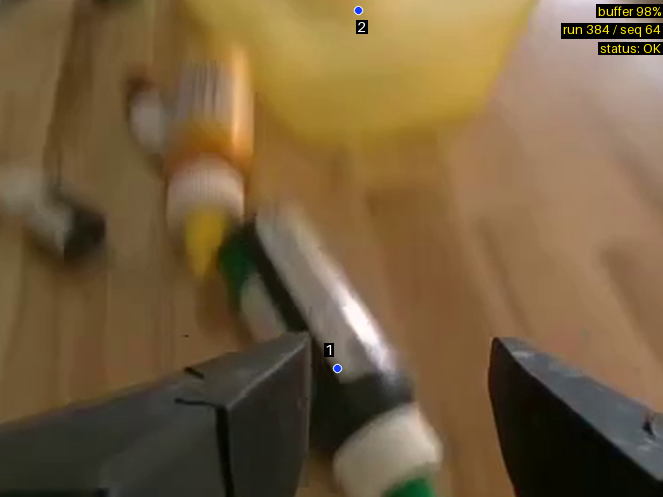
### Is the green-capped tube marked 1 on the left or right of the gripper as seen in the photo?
left

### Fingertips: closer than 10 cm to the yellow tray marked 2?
no

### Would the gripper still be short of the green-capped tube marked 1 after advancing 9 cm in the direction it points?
no

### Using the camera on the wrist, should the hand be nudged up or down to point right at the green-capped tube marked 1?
down

